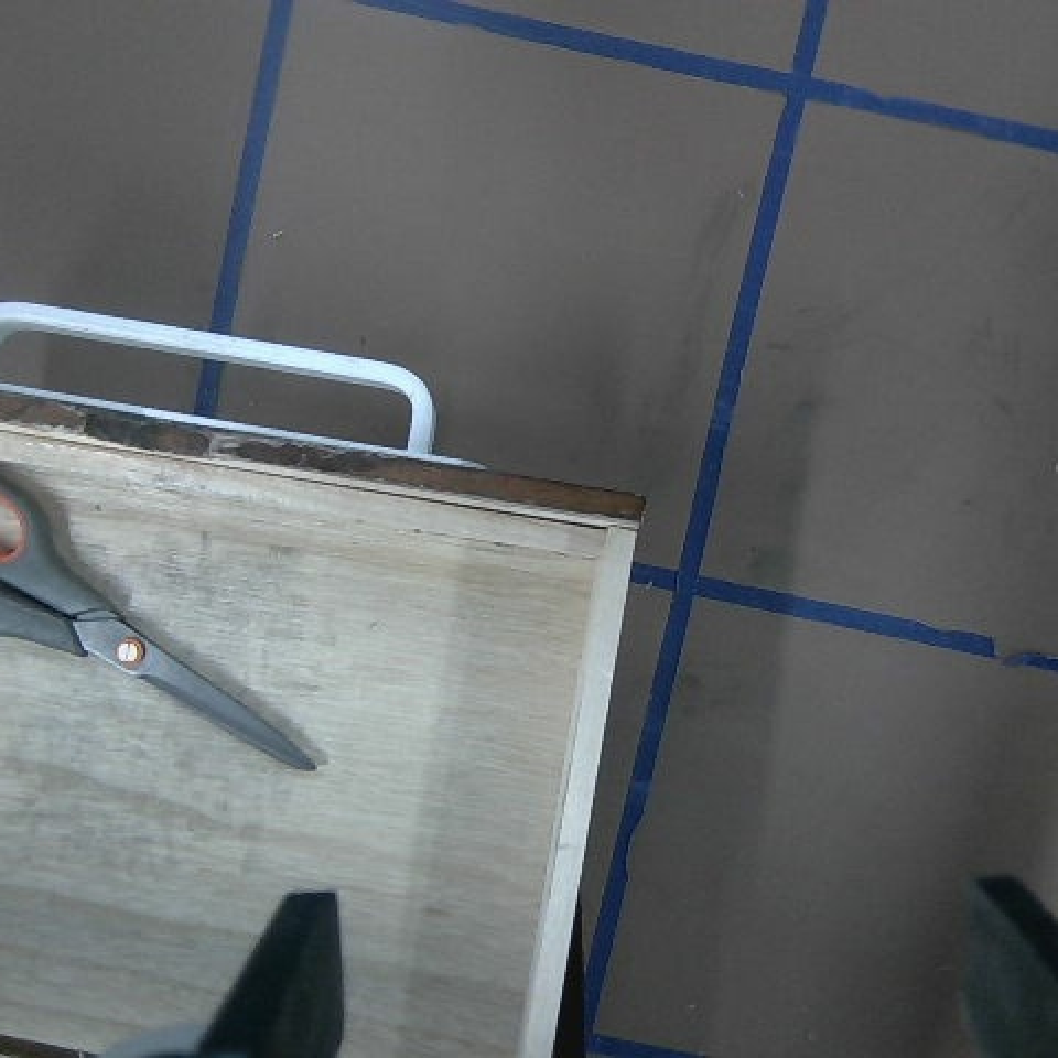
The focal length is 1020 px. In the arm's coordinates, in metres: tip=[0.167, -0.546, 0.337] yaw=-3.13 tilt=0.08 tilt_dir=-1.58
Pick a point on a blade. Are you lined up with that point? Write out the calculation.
Blade: at (106, 638)
Where the gripper would land: (610, 692)
Gap right in the picture: about -0.184 m
Gap up in the picture: about 0.018 m
Picture right, in the arm's axes = (cos(yaw), sin(yaw)) = (cos(-3.13), sin(-3.13)) = (-1.000, -0.012)
Picture up, in the arm's axes = (-sin(yaw), cos(yaw)) = (0.012, -1.000)
Move = gap right * picture right + gap up * picture up = -0.184 * (-1.000, -0.012) + 0.018 * (0.012, -1.000) = (0.184, -0.016) m
Goal = tip + move = (0.167, -0.546) + (0.184, -0.016) = (0.351, -0.562) m
Length of the move = sqrt(0.184^2 + (-0.016)^2) = 0.185 m
Lined up (within 0.02 m)? 0.185 >= 0.02, so no
